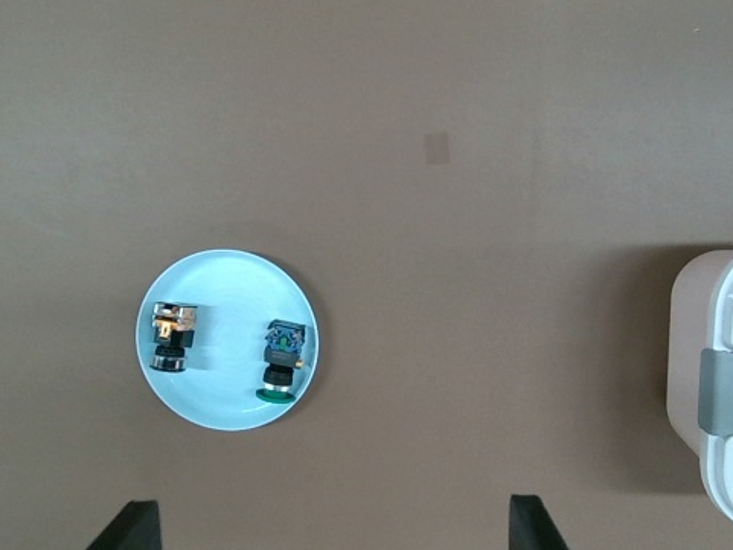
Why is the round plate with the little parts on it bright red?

It's actually light blue.

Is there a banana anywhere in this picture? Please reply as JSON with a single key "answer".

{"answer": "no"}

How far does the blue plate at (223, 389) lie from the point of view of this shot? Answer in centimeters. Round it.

60 centimetres

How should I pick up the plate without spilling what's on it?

Grip it by the rim and keep it level so the small parts don't slide off.

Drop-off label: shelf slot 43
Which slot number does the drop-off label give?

The label gives shelf slot 43.

